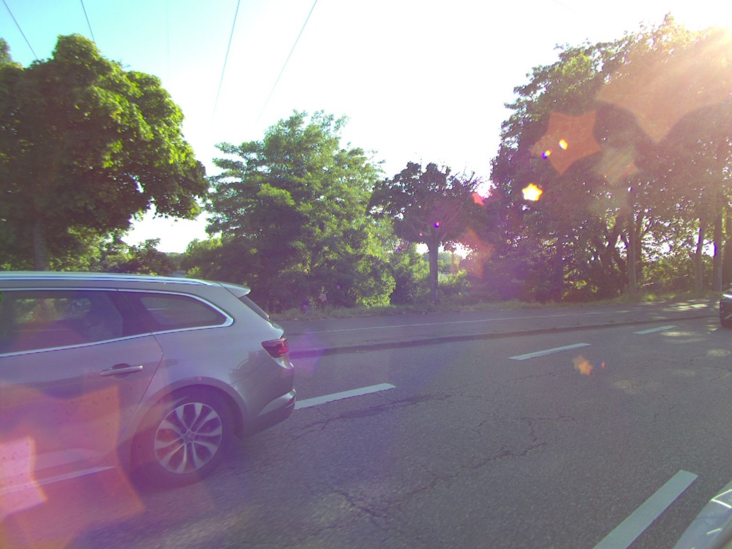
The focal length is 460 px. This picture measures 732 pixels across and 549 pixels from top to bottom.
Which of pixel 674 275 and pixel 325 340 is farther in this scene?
pixel 674 275

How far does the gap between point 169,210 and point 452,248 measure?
27.7 ft

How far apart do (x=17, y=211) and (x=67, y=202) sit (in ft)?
3.00

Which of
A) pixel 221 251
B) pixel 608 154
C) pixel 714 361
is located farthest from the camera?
pixel 221 251

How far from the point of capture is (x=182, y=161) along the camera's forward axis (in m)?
9.42

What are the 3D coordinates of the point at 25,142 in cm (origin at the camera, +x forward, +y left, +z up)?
(864, 650, 242)

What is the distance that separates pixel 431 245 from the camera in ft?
48.3

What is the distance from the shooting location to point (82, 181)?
8.64m

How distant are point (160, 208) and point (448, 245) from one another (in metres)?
8.41

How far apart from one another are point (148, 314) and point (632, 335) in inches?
431

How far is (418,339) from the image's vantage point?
9.50m

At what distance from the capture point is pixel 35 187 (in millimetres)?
8539

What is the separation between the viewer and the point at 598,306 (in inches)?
660

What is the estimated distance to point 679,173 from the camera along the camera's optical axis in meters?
17.8

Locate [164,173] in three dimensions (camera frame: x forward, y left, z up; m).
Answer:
(10.14, 4.48, 2.16)

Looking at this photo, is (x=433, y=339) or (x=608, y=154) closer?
(x=433, y=339)

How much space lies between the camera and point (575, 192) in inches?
808

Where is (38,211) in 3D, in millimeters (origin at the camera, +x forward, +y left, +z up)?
(8694, 6270, 1162)

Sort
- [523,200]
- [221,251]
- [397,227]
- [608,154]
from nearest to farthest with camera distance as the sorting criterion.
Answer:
1. [397,227]
2. [608,154]
3. [221,251]
4. [523,200]

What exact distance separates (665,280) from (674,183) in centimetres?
2660

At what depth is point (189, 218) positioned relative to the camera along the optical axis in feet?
33.8

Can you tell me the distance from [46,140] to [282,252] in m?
18.6

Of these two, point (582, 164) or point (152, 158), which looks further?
point (582, 164)
